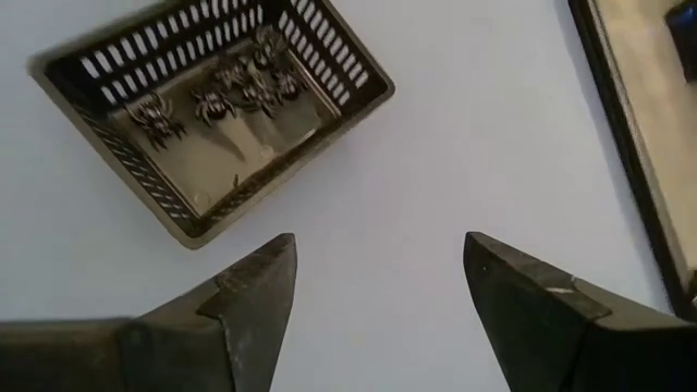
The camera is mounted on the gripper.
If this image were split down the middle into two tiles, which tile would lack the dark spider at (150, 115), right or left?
right
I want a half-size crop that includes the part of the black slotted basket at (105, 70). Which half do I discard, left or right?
right
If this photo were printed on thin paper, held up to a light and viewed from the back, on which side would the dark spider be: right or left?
right
